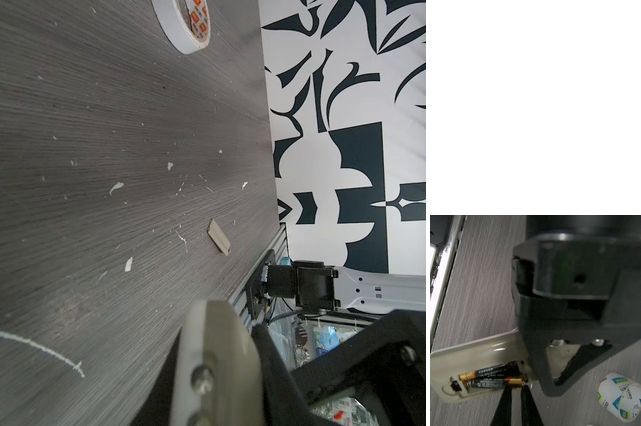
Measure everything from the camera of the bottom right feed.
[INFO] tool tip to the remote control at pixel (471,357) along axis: 1.0 centimetres
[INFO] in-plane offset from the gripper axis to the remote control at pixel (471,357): 3.2 centimetres left / 2.3 centimetres up
